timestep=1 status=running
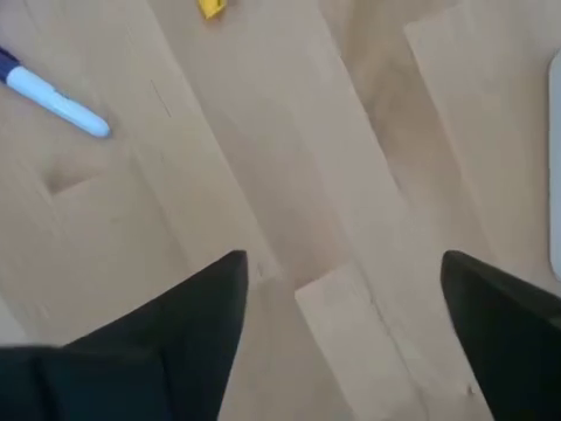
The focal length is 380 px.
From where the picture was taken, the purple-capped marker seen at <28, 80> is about 193 mm away.
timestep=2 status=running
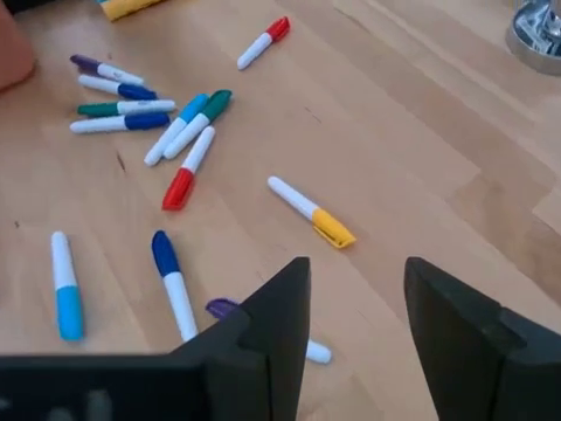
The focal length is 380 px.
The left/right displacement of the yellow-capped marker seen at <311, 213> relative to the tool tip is 26 mm to the left.
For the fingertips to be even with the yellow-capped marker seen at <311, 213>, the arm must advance 174 mm.
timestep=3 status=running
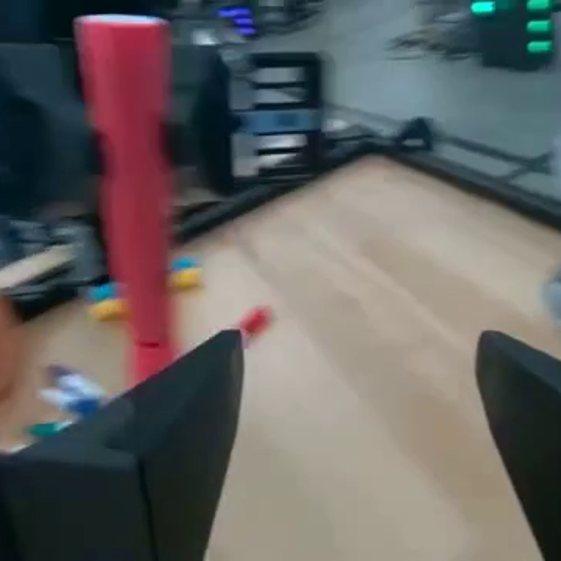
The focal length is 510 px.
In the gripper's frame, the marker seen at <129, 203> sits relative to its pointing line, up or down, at 26 mm up.
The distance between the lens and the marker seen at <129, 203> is 138 mm.
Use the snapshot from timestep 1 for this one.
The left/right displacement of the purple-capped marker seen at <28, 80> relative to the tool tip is 157 mm to the left.
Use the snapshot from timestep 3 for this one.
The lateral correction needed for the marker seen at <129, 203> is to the left.
